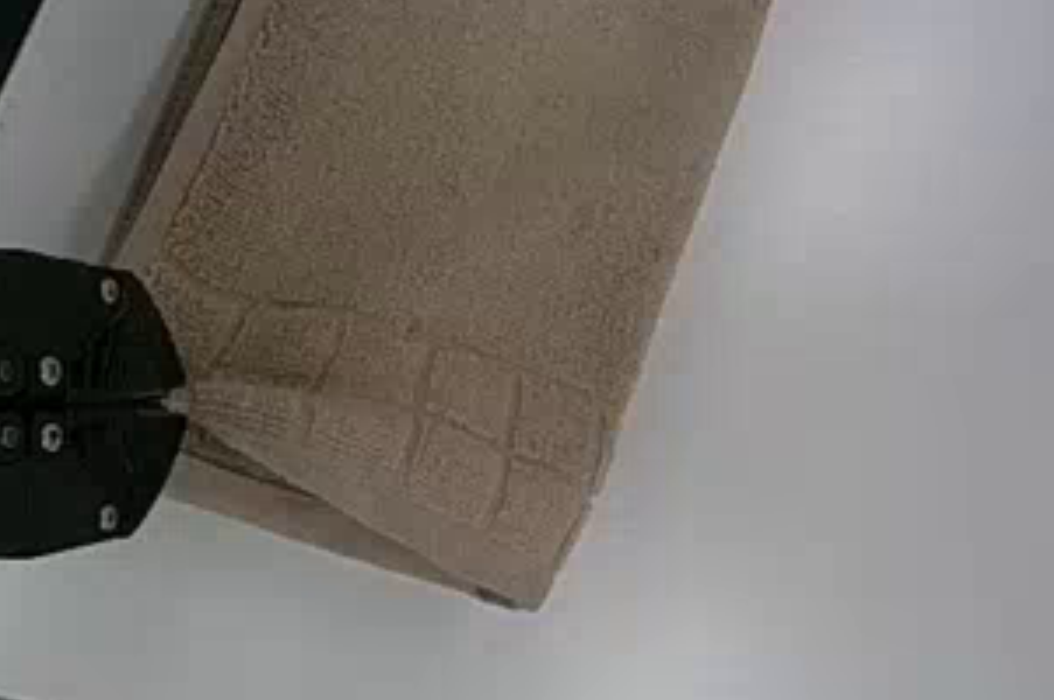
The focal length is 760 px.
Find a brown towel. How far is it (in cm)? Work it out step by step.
Location: (404, 243)
Edge pixels: (179, 132), (660, 305)
Span in the image = √((660 − 179)² + (305 − 132)²) = 511 px
Real span ≈ 16.3 cm
Distance = focal length × real span ÷ span in the image = 760 × 16.3 ÷ 511 = 24.2 cm
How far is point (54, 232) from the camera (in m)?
0.207
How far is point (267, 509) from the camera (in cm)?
22.1
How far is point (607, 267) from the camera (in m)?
0.258
